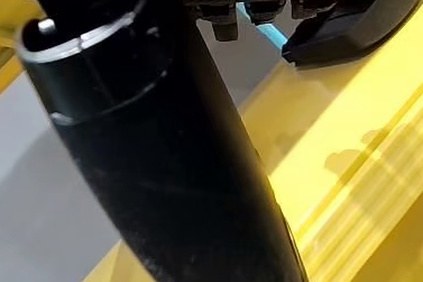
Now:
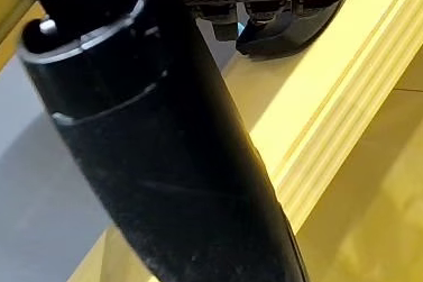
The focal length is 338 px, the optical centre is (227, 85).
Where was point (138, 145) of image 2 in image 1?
on the gripper
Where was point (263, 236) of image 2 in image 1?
on the gripper
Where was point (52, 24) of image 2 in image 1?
on the gripper
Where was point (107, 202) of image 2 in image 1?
on the gripper
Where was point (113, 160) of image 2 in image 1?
on the gripper
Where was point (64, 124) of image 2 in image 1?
on the gripper
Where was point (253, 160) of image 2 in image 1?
on the gripper
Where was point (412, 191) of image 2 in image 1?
out of view
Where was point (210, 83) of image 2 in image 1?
on the gripper
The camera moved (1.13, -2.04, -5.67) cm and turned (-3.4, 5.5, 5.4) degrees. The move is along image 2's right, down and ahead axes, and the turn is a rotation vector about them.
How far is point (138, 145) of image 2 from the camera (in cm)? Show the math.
Match in image 1: it moves with the camera, so can't triangulate
Depth by eye: about 6.3 cm
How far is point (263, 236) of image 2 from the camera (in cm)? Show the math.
Match in image 1: it moves with the camera, so can't triangulate
Depth by eye: about 7.8 cm
